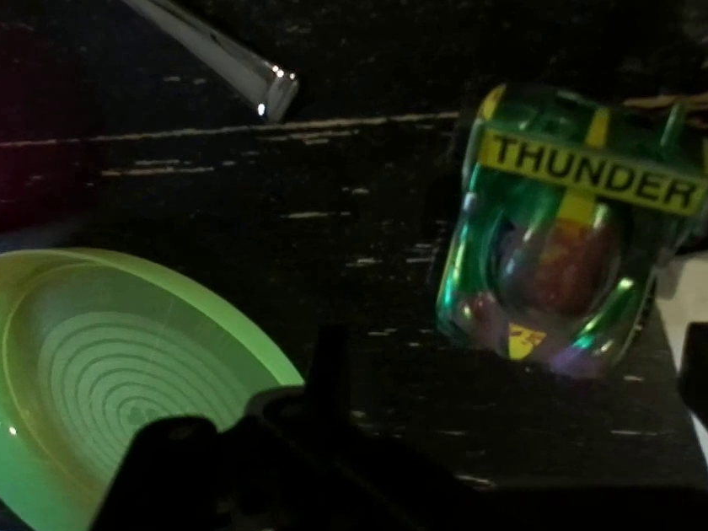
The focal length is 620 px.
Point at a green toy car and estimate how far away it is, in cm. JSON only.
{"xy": [591, 182], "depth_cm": 12.9}
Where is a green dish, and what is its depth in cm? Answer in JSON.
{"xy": [85, 346], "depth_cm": 25.3}
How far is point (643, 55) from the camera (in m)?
0.155
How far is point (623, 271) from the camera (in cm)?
13.6
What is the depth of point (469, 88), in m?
0.170
